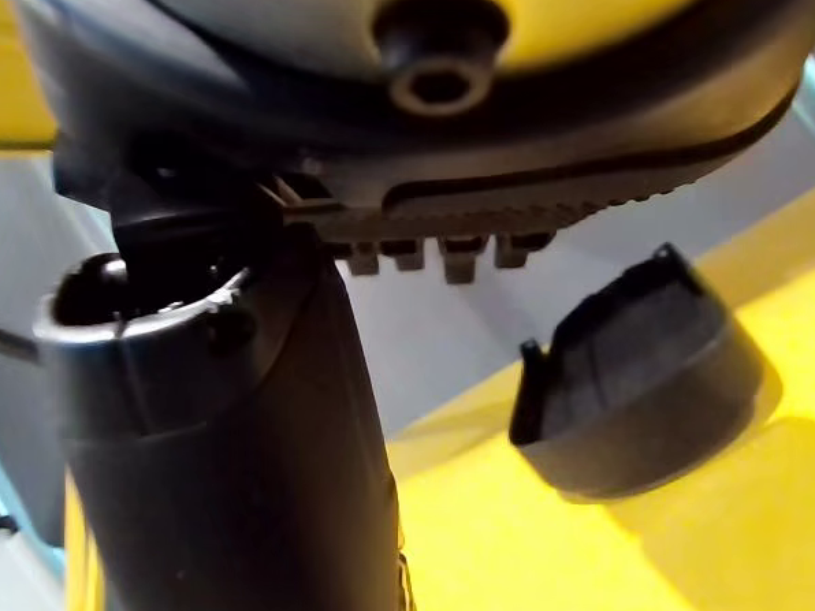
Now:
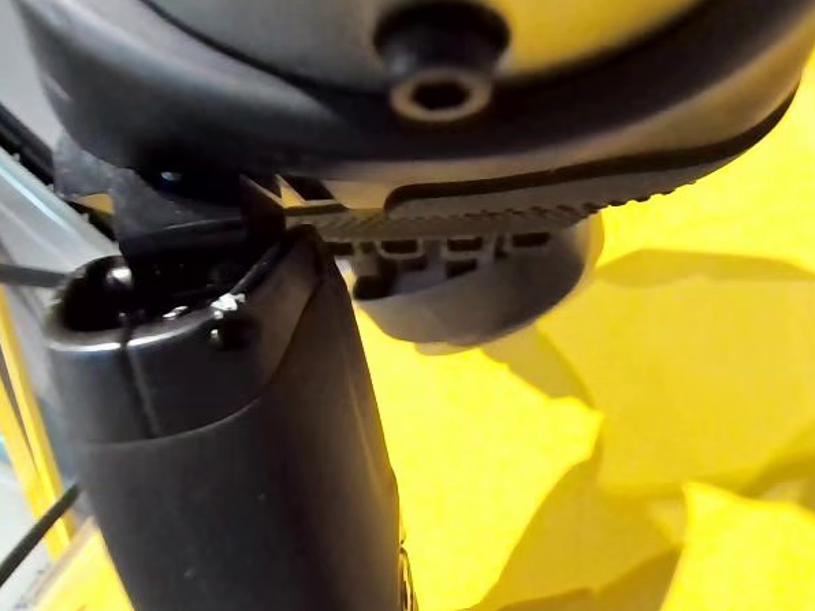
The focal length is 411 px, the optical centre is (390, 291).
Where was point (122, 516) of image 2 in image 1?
on the gripper
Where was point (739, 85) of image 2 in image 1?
on the gripper
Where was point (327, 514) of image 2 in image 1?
on the gripper
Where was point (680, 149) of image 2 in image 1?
on the gripper
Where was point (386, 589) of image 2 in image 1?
on the gripper
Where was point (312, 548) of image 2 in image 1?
on the gripper
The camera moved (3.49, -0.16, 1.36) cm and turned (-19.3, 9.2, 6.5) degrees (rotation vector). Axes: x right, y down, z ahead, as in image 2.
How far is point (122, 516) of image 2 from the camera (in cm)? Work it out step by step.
Same point in image 1: it moves with the camera, so can't triangulate
Depth by eye ≈ 5.3 cm
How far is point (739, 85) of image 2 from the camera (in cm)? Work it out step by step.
Same point in image 1: it moves with the camera, so can't triangulate
Depth by eye ≈ 5.2 cm
